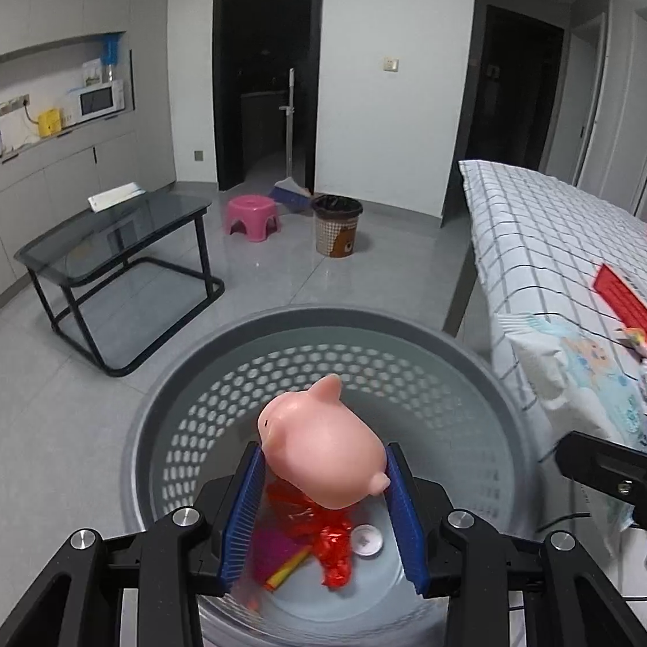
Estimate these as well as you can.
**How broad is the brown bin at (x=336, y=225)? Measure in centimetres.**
21.5 cm

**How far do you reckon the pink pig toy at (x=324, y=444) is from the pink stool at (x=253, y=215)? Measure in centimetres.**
191.8 cm

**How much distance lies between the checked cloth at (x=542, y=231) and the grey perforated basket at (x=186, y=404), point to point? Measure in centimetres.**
50.8 cm

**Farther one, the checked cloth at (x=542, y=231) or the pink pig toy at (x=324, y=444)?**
the checked cloth

